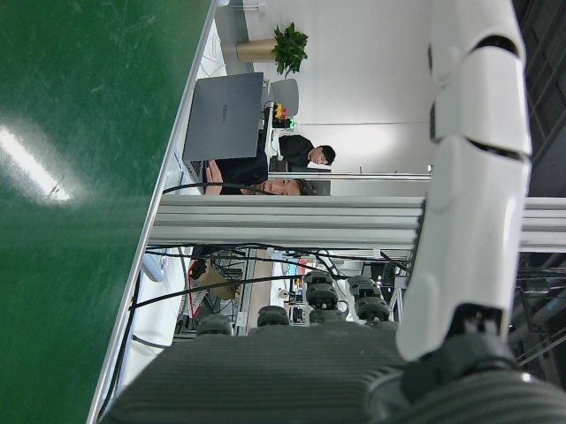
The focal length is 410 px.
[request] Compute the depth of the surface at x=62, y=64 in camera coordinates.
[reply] The camera is 23.8 centimeters from the surface at x=62, y=64.
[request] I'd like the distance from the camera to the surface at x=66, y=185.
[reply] Its depth is about 24.3 centimeters.
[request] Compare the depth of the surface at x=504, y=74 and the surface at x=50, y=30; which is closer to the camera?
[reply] The surface at x=504, y=74 is closest.
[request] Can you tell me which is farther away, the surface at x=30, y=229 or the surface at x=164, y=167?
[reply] The surface at x=164, y=167 lies farther out.
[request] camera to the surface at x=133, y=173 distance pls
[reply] I'd estimate 32.9 centimeters.
